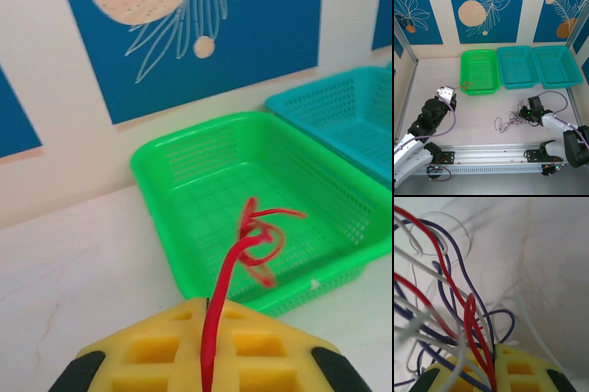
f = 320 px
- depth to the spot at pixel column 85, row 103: 21.2 inches
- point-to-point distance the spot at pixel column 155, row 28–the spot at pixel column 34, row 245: 16.1 inches
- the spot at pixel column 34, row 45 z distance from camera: 18.6 inches
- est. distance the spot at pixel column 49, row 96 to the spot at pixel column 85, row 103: 2.2 inches
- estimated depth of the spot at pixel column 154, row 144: 21.7 inches
